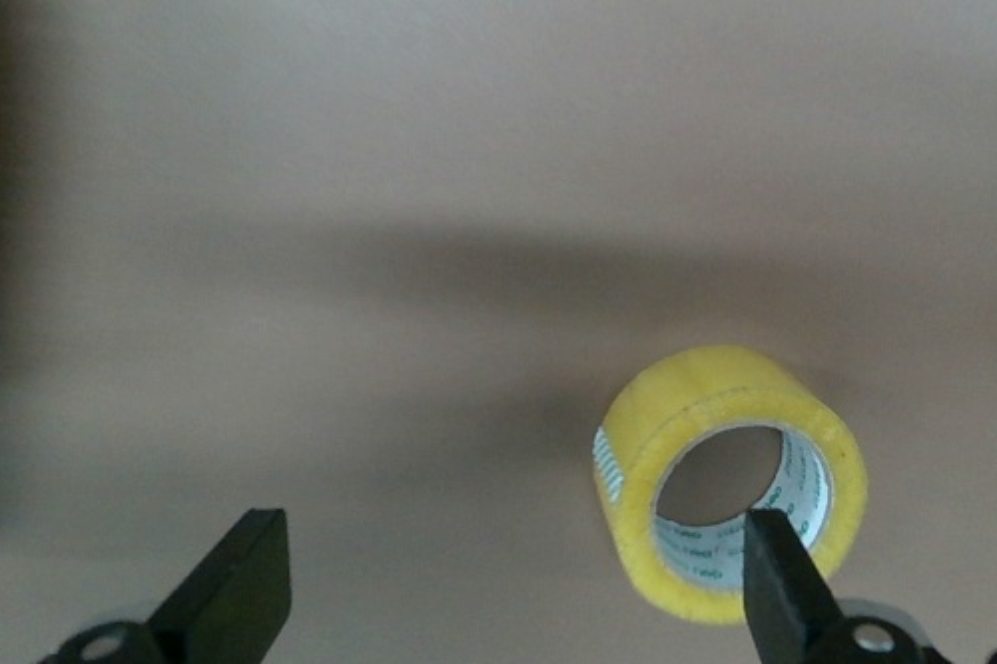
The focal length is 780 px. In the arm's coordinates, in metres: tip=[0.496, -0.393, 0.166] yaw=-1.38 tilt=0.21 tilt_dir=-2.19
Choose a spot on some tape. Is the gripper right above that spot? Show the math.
Tape: pixel (700, 393)
Spot straight below the gripper: (483, 288)
Offset right in the image ≈ 0.084 m
Offset up in the image ≈ -0.040 m
Image right, in the arm's axes = (cos(yaw), sin(yaw)) = (cos(-1.38), sin(-1.38)) = (0.190, -0.982)
Image up, in the arm's axes = (-sin(yaw), cos(yaw)) = (0.982, 0.190)
Move = offset right × image right + offset up × image up = 0.084 × (0.190, -0.982) + (-0.040) × (0.982, 0.190) = (-0.023, -0.090) m
Goal = tip + move = (0.496, -0.393) + (-0.023, -0.090) = (0.473, -0.483) m
Distance to move = √((-0.023)² + (-0.090)²) = 0.093 m
Lined up (within 0.02 m)? 0.093 ≥ 0.02, so no
